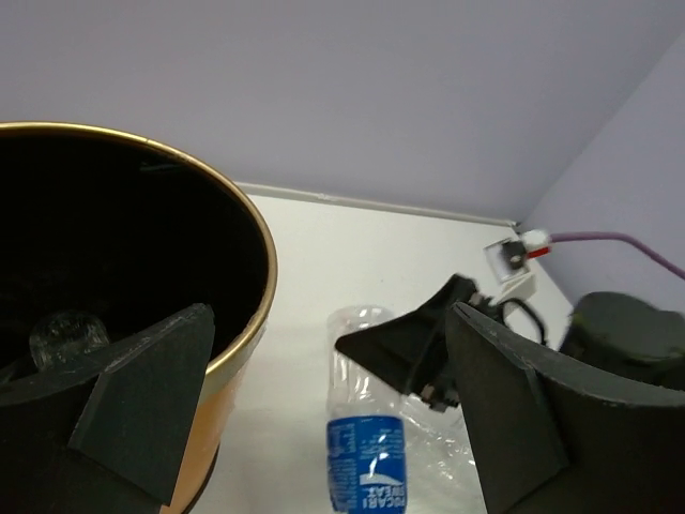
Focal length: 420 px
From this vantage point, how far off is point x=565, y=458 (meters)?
0.069 m.
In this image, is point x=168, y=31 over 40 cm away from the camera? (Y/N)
Y
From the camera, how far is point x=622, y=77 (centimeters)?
Approximately 81.8 cm.
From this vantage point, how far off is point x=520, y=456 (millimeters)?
About 87 mm from the camera.
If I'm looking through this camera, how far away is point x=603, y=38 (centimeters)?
Maybe 74.4 cm.
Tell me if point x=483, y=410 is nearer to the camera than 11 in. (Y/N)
Y
